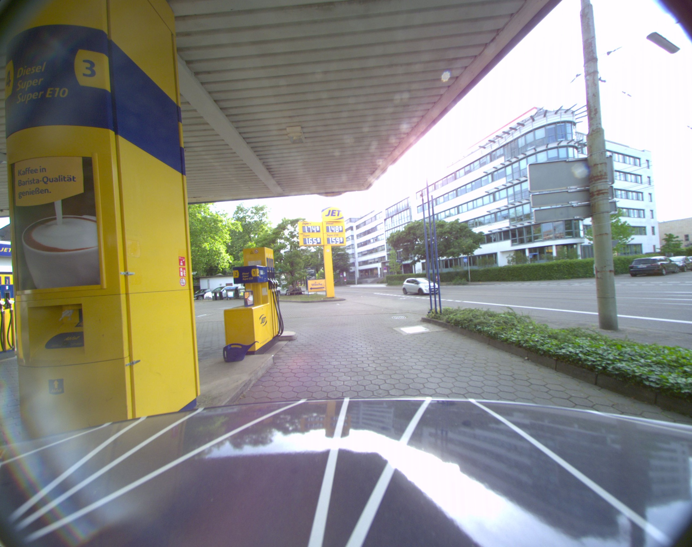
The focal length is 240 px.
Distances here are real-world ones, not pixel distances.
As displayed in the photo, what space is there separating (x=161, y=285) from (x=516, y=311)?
1248 centimetres

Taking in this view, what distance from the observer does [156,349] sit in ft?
7.48

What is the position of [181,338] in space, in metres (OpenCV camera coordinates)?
(-1.78, 0.66, 2.62)

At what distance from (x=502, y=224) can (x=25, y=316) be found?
43.8 m

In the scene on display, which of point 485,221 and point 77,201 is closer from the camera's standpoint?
point 77,201

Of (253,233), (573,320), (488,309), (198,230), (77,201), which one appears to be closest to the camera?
(77,201)

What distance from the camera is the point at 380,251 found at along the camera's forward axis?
2745 inches

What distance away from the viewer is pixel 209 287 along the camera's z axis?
117 ft

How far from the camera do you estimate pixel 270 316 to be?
5.76 m

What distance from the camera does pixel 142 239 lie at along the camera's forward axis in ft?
7.28

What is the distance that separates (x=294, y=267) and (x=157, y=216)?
22.5 m

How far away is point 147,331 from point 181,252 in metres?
0.92

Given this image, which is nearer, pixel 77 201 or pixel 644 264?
pixel 77 201

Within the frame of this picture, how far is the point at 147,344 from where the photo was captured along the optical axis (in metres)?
2.19

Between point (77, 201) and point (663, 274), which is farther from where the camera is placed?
point (663, 274)

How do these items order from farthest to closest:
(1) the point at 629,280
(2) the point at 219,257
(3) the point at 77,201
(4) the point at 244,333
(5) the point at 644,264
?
1. (2) the point at 219,257
2. (5) the point at 644,264
3. (1) the point at 629,280
4. (4) the point at 244,333
5. (3) the point at 77,201

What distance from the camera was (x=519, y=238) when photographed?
1523 inches

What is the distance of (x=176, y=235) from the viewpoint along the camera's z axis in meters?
2.63

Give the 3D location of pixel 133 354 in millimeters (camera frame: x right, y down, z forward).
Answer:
(-1795, 655, 2044)

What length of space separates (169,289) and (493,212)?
43867 mm

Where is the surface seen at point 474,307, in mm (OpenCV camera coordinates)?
(6503, 1616, 12474)

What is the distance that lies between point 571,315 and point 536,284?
16.7m

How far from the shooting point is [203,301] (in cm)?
2733
